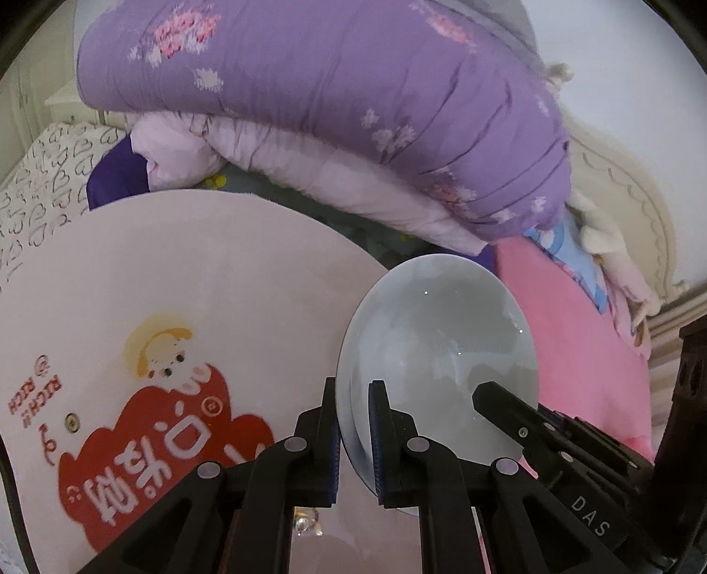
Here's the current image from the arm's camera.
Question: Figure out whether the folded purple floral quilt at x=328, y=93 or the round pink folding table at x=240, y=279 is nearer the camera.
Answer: the round pink folding table

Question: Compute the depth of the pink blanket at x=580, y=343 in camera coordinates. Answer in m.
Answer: 0.788 m

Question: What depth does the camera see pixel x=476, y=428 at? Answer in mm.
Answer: 154 mm

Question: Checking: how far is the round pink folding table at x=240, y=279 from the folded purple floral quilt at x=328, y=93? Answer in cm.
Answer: 30.6 cm

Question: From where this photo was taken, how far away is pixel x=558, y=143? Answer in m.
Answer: 0.413 m

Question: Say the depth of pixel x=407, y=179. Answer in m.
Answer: 0.542 m

